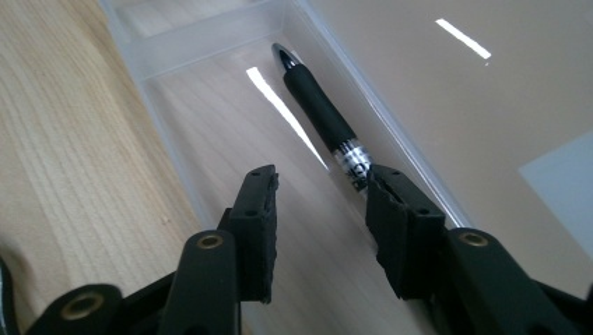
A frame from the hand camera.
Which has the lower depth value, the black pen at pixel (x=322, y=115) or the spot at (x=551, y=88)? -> The black pen at pixel (x=322, y=115) is nearer.
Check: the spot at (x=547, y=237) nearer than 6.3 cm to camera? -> no
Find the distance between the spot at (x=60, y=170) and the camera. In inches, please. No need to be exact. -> It's roughly 4 in from the lens.
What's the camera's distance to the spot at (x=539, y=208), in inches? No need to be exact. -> That's 5 in.
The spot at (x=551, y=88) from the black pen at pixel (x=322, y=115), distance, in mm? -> I'd say 131 mm.
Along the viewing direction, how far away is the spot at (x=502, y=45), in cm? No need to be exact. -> Maybe 16 cm.
